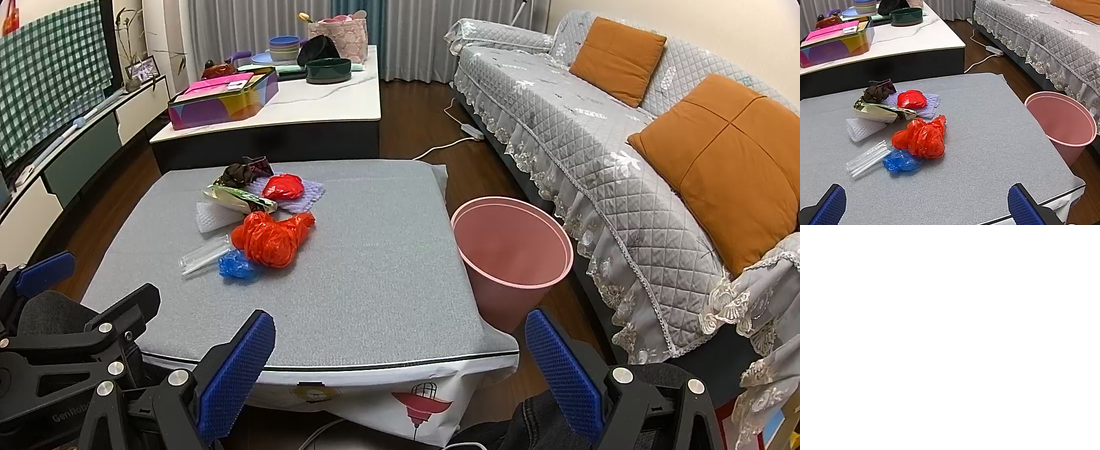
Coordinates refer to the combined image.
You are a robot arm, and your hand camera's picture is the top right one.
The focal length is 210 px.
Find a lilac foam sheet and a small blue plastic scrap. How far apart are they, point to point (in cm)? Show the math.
Lilac foam sheet: pixel (931, 106), depth ≈ 52.7 cm
Small blue plastic scrap: pixel (902, 163), depth ≈ 38.0 cm
Gap across the image ≈ 13.1 cm
Depth gap = 52.7 - 38.0 = 14.7 cm
Straight-line distance = sqrt(gap across the image^2 + depth gap^2) = sqrt(13.1^2 + 14.7^2) = 19.7 cm
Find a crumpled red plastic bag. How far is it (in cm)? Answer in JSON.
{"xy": [922, 138], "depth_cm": 36.9}
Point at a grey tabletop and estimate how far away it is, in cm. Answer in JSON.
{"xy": [962, 177], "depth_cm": 37.5}
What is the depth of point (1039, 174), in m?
0.36
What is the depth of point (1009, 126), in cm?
46.3
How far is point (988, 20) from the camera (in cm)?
145.3
